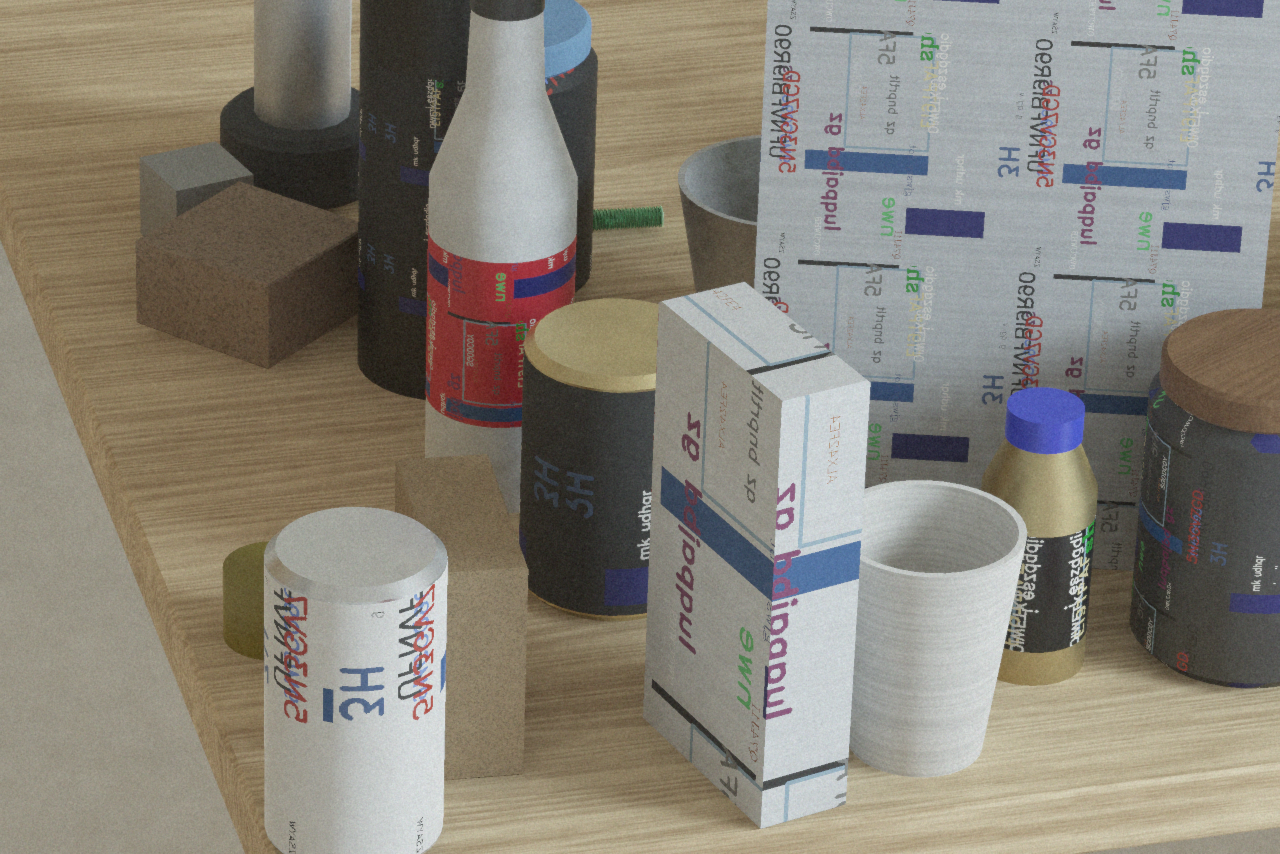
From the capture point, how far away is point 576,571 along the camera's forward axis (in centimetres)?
214.8

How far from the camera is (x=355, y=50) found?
2627 millimetres

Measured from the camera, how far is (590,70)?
2358 mm

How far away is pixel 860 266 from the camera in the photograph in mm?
2150

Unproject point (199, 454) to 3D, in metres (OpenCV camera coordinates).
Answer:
(-0.183, 0.011, 2.270)

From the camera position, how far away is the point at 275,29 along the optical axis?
244.5 centimetres

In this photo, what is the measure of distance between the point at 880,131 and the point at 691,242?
0.231m

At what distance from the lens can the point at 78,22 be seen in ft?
8.680

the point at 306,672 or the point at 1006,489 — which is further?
the point at 1006,489

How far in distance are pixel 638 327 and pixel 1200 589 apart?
0.243 m

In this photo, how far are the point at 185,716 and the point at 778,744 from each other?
1.343m

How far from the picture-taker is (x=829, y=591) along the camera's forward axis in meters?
1.995

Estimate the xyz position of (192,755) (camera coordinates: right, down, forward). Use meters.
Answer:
(-0.269, 0.197, 3.278)

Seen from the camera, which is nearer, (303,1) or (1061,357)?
(1061,357)

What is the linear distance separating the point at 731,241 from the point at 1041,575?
0.274m

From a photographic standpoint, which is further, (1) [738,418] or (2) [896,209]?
(2) [896,209]

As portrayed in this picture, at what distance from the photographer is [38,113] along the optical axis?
255.4cm
